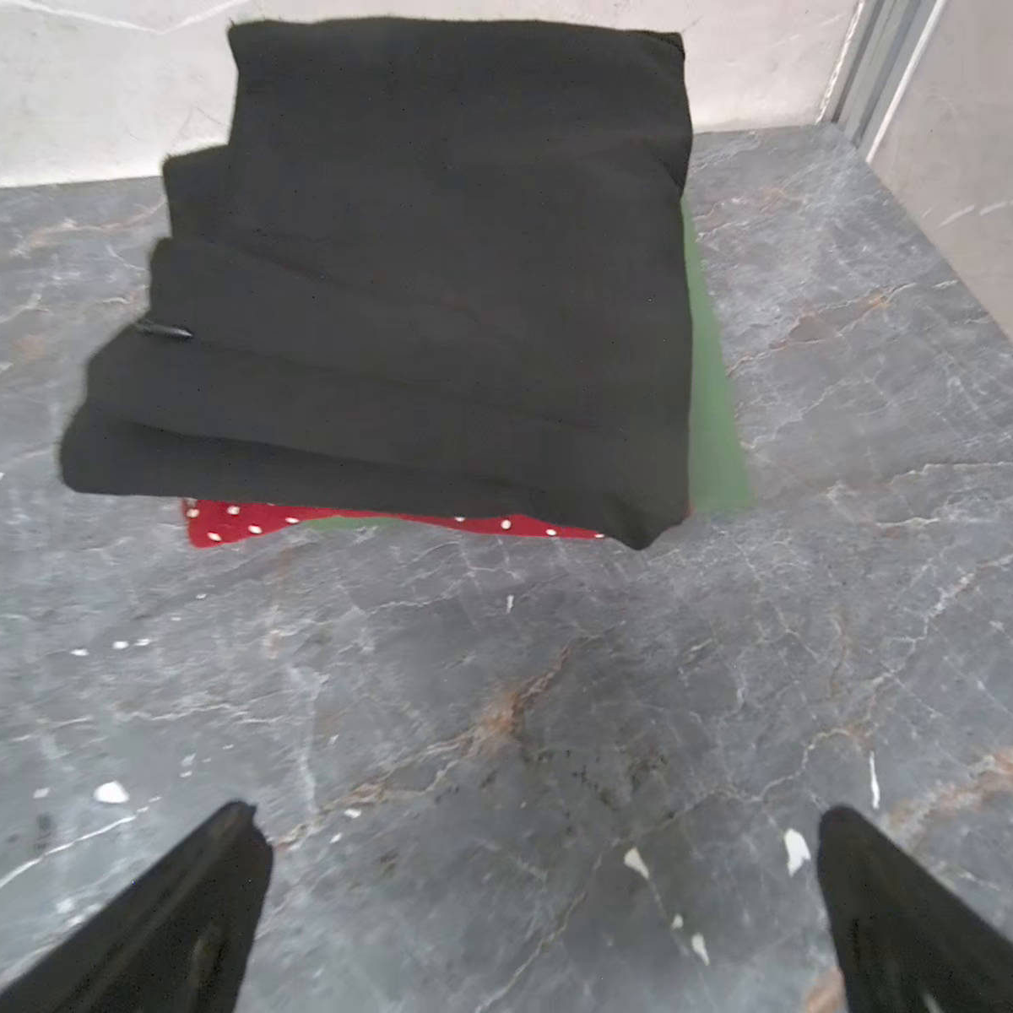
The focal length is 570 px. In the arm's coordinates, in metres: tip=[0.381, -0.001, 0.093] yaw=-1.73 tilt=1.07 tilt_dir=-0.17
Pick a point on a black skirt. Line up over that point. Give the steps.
Black skirt: pixel (433, 262)
Spot straight below the gripper: (545, 873)
Offset right in the picture ≈ -0.042 m
Offset up in the picture ≈ 0.171 m
Picture right, in the arm's axes = (cos(yaw), sin(yaw)) = (cos(-1.73), sin(-1.73)) = (-0.159, -0.987)
Picture up, in the arm's axes = (-sin(yaw), cos(yaw)) = (0.987, -0.159)
Move = offset right * picture right + offset up * picture up = -0.042 * (-0.159, -0.987) + 0.171 * (0.987, -0.159) = (0.175, 0.014) m
New position = tip + move = (0.381, -0.001) + (0.175, 0.014) = (0.556, 0.013) m
Distance to move = sqrt(0.175^2 + 0.014^2) = 0.176 m
Lined up before the move (within 0.02 m)? 0.176 >= 0.02, so no
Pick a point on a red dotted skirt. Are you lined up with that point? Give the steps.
Red dotted skirt: pixel (239, 522)
Spot straight below the gripper: (545, 873)
Offset right in the picture ≈ -0.117 m
Offset up in the picture ≈ 0.107 m
Picture right, in the arm's axes = (cos(yaw), sin(yaw)) = (cos(-1.73), sin(-1.73)) = (-0.159, -0.987)
Picture up, in the arm's axes = (-sin(yaw), cos(yaw)) = (0.987, -0.159)
Move = offset right * picture right + offset up * picture up = -0.117 * (-0.159, -0.987) + 0.107 * (0.987, -0.159) = (0.124, 0.098) m
New position = tip + move = (0.381, -0.001) + (0.124, 0.098) = (0.505, 0.097) m
Distance to move = sqrt(0.124^2 + 0.098^2) = 0.158 m
Lined up (within 0.02 m)? 0.158 >= 0.02, so no
